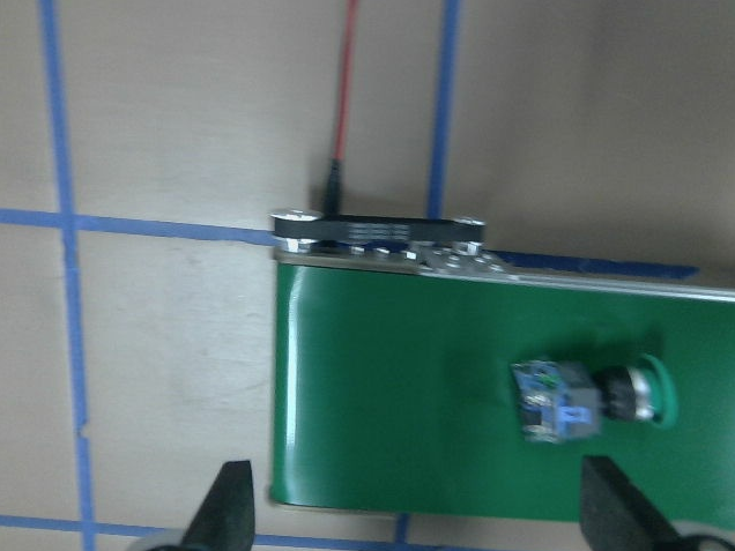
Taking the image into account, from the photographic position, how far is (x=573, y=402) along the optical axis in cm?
29.0

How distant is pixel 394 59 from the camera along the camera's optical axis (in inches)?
12.88

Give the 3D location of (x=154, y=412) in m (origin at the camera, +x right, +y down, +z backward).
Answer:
(-0.153, 0.099, -0.385)

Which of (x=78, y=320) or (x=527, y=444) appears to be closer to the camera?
(x=527, y=444)

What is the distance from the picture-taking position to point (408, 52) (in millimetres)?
326

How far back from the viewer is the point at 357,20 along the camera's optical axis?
1.056ft

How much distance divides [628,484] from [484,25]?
0.923 ft

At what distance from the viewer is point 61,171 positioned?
343 millimetres

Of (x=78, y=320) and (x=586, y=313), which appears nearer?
(x=586, y=313)

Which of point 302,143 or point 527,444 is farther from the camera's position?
point 302,143

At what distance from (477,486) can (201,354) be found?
0.202 m

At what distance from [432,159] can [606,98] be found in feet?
0.372

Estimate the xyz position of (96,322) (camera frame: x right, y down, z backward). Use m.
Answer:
(-0.186, 0.032, -0.368)

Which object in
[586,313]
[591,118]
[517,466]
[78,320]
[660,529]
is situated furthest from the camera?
[78,320]

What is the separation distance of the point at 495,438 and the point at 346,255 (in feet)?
0.450

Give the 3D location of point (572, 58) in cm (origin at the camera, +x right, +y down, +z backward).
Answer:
(12.5, -13.3, -32.8)

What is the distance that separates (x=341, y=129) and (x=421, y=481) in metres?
0.220

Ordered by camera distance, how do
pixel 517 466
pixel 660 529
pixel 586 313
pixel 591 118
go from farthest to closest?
pixel 591 118 > pixel 517 466 > pixel 586 313 > pixel 660 529

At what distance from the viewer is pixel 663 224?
353 millimetres

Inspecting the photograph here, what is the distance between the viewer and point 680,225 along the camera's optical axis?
353mm

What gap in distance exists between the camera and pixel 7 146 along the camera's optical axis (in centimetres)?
33.9

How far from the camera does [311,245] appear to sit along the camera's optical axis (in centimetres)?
30.6

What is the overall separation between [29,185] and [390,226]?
0.773 ft
